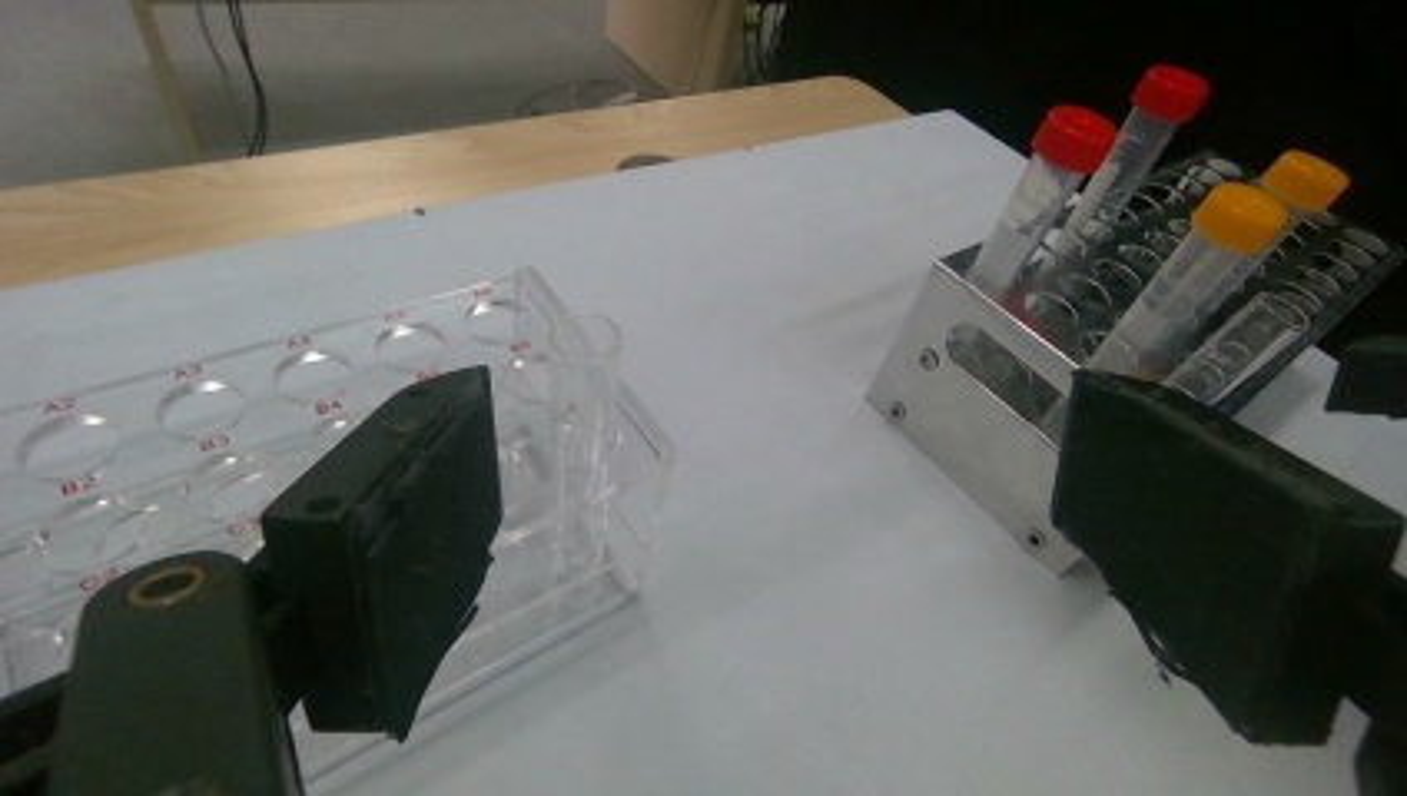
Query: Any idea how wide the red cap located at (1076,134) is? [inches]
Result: 0.8 inches
